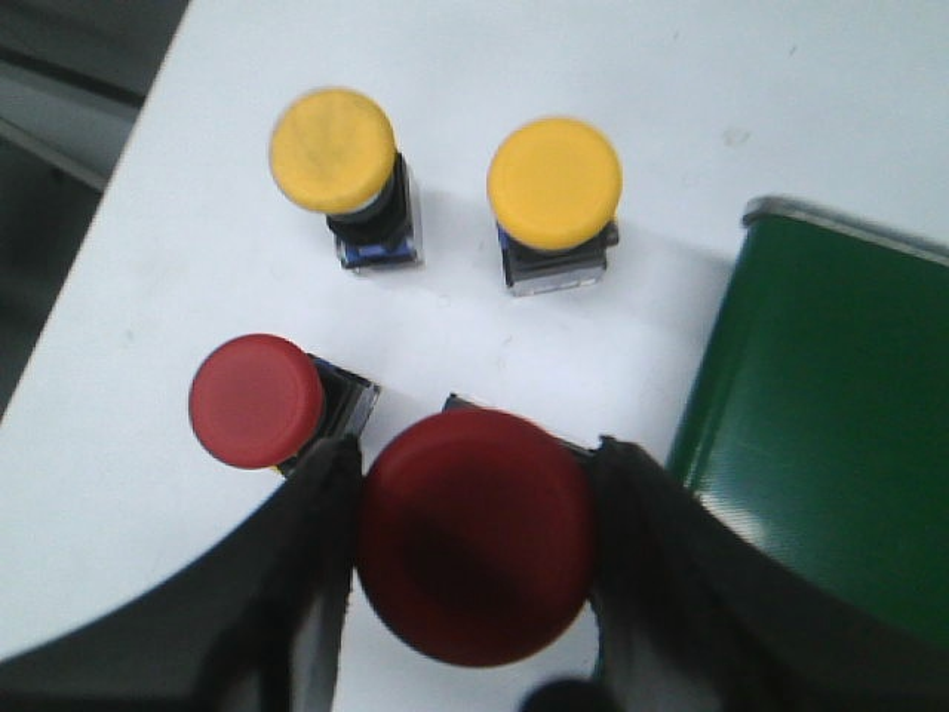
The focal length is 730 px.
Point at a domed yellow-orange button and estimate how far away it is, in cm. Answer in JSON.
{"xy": [555, 177], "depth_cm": 20.8}
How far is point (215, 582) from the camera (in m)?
0.077
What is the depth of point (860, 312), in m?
0.199
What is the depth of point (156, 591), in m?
0.076
